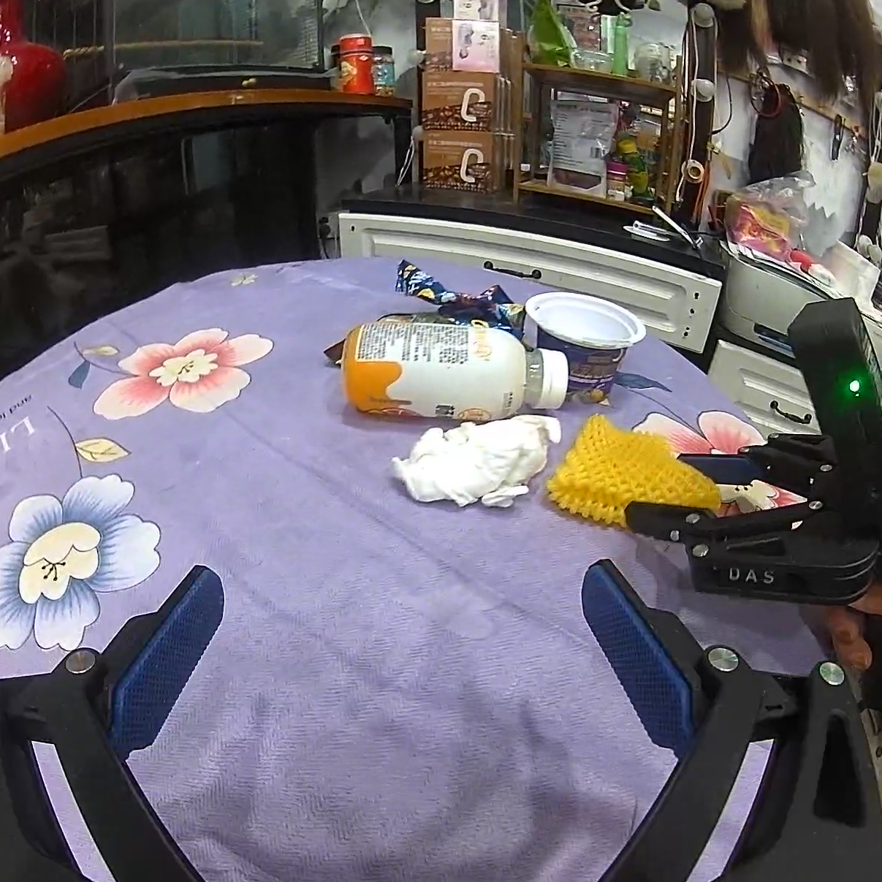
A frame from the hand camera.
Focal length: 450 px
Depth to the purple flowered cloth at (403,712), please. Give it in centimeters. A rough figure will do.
Approximately 15 cm
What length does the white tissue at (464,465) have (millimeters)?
Approximately 82 mm
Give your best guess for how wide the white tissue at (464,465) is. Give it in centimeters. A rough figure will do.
Approximately 5 cm
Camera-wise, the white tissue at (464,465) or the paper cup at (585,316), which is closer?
The white tissue
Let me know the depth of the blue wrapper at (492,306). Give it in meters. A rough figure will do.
Approximately 0.34 m
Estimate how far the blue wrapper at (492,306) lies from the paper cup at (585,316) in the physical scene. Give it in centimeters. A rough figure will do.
Approximately 8 cm
